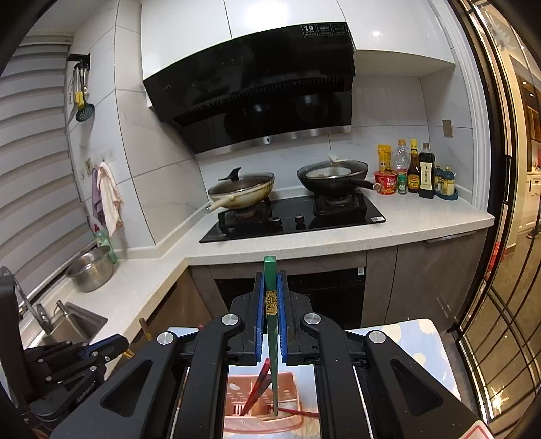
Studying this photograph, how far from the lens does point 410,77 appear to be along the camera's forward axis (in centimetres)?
78.7

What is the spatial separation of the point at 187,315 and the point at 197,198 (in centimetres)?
69.5

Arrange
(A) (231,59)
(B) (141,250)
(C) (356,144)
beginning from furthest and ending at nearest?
(C) (356,144)
(B) (141,250)
(A) (231,59)

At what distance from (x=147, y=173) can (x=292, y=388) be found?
89.8cm

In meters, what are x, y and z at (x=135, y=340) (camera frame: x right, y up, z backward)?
(-0.392, -0.326, -0.441)

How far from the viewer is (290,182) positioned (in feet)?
3.884

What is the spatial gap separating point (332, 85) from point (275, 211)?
0.655m

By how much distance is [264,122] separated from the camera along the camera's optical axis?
3.138ft

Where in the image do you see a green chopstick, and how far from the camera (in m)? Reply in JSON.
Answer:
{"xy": [271, 324], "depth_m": 0.114}

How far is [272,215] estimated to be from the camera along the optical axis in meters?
0.974

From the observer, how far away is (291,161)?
1.130 m

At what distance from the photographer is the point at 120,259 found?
0.853 metres

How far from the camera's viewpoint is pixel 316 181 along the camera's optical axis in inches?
31.29

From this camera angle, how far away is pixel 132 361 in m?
0.051

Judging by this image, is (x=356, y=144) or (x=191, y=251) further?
(x=356, y=144)

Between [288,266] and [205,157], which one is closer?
[288,266]

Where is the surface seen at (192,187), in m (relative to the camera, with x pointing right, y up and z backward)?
(-0.454, 0.228, -1.126)

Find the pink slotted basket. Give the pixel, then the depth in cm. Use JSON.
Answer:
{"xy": [237, 402], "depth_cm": 26.0}

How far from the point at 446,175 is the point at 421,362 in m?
0.884
